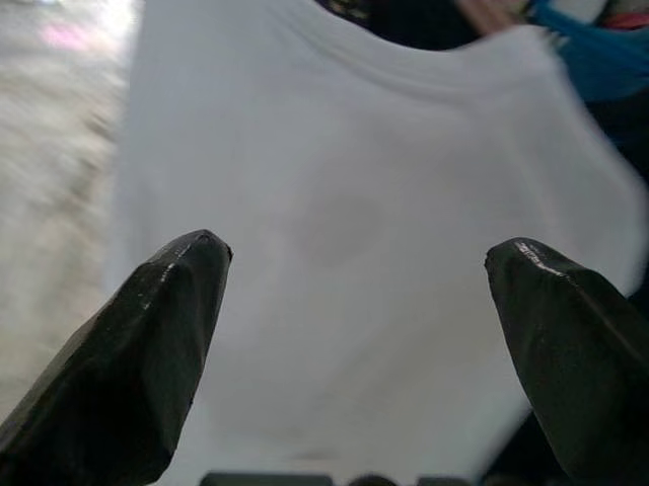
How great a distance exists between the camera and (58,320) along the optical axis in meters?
0.83

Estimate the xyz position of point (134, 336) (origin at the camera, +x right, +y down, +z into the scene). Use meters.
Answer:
(-0.028, 0.015, 0.061)

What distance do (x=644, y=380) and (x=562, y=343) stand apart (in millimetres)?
16

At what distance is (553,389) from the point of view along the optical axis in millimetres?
77

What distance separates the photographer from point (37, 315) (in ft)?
2.73

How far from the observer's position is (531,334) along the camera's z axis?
8.4 cm

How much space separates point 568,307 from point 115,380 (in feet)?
0.24

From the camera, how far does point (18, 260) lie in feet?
2.84

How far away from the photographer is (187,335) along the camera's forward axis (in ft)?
0.25

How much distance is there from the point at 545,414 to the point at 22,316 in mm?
996

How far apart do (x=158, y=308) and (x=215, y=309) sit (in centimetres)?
2.9

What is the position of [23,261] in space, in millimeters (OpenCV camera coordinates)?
(-629, 51, 867)

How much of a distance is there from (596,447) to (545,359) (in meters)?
0.02

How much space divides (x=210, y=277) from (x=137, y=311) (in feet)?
0.08

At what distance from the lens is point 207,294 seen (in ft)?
0.29

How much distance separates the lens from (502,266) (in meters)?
0.09

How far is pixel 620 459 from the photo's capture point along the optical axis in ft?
0.21

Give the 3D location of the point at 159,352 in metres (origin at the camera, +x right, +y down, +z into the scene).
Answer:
(-0.026, 0.018, 0.066)
